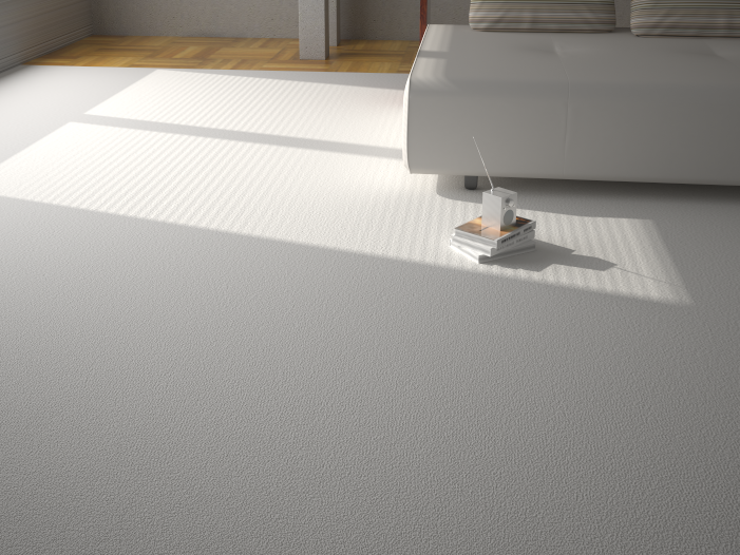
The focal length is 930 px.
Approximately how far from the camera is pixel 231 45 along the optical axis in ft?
24.7

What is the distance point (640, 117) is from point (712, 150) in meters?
0.33

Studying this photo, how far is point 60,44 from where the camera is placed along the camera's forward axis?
293 inches

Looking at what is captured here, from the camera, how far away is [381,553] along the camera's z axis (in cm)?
203

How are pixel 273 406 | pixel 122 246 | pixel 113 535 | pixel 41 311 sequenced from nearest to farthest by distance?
pixel 113 535
pixel 273 406
pixel 41 311
pixel 122 246

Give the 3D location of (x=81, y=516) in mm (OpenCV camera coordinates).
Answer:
(-637, 524, 2120)

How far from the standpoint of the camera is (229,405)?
2536 mm

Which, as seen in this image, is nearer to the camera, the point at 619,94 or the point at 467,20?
the point at 619,94

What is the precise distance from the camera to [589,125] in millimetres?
3897

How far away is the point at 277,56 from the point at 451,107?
3489 mm

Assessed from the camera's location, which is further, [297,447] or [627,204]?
[627,204]

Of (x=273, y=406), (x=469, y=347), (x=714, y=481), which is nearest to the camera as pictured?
(x=714, y=481)

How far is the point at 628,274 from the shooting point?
3.33m

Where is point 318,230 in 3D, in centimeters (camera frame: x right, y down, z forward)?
(-21, -19, 371)

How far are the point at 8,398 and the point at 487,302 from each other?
1.50 metres

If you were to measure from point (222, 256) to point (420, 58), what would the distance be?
150 cm

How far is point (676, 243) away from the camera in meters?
3.60

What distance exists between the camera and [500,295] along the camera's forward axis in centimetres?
316

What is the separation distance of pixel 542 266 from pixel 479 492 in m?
1.34

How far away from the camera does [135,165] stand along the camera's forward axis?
14.8 ft

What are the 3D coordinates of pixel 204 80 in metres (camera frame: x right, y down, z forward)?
(-1.14, -1.35, 6.28)

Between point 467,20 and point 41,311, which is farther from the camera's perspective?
point 467,20

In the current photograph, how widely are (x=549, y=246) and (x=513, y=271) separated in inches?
11.5
